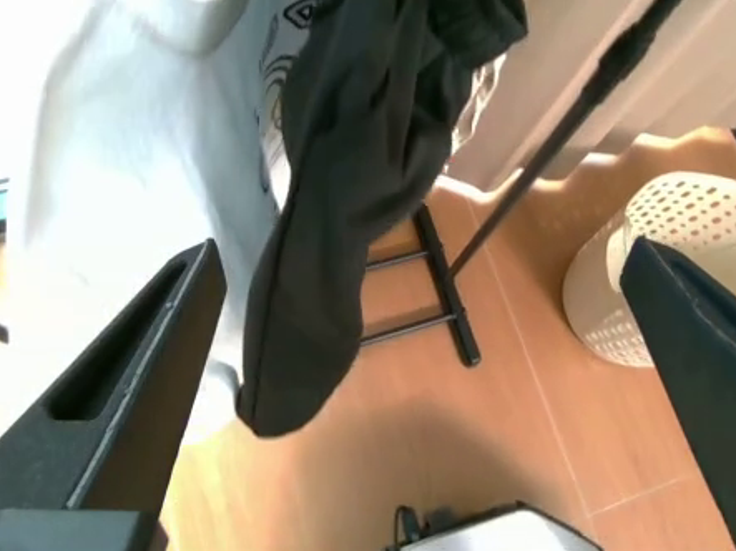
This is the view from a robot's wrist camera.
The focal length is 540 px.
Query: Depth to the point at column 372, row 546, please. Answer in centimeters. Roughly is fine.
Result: 110
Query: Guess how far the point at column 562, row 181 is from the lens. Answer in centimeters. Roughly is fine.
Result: 140
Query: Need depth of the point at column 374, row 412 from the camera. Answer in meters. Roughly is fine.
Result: 1.19
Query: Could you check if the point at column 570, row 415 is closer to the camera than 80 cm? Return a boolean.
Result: False
